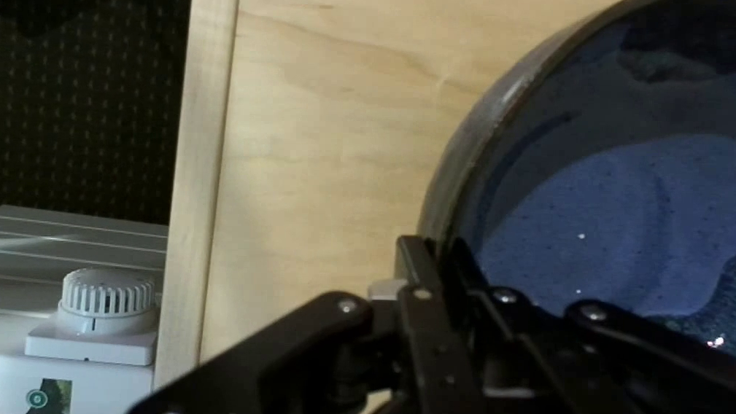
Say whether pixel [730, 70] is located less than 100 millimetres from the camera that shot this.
no
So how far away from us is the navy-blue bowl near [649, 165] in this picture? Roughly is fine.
around 203 millimetres
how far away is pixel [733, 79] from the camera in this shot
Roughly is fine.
around 191 millimetres
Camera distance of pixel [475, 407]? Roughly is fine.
around 83 millimetres
